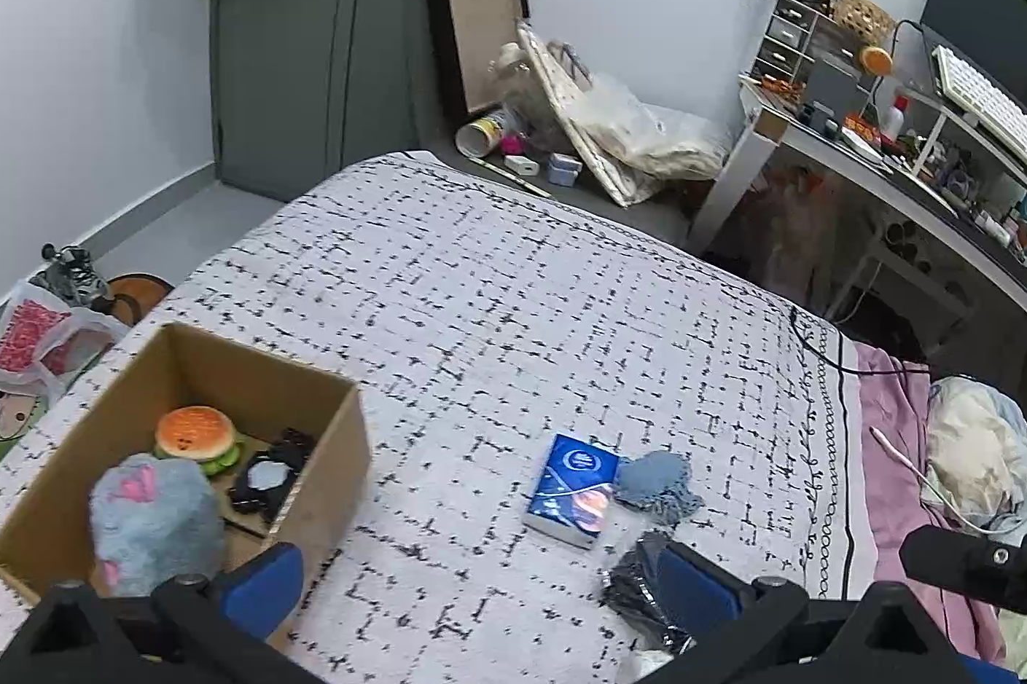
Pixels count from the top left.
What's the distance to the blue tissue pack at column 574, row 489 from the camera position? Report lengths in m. 0.358 metres
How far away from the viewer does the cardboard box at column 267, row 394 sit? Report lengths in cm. 33.0 centimetres
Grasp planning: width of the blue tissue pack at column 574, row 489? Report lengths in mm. 51 millimetres
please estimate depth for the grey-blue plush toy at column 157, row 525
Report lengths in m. 0.254 metres
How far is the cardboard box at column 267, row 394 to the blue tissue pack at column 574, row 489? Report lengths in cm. 21.1 centimetres
